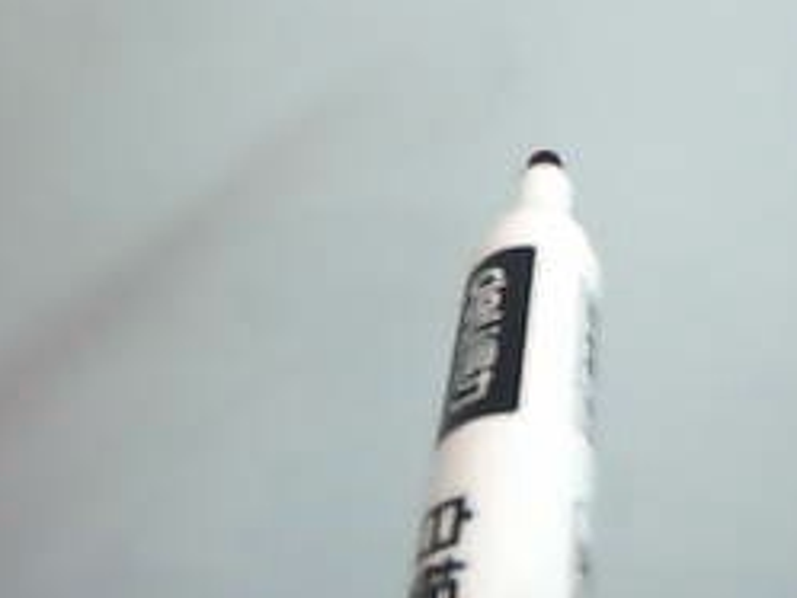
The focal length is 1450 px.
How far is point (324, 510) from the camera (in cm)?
35.4
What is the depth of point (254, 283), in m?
0.33
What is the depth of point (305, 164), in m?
0.31
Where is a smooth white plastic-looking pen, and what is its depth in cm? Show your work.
Position in the image: (500, 558)
Opposite edges: (421, 524), (582, 551)
Apparent size = √((582 - 421)² + (551 - 524)²) = 163 px
Physical size ≈ 1.3 cm
Depth = focal length × physical size / apparent size = 1450 × 1.3 / 163 = 11.6 cm
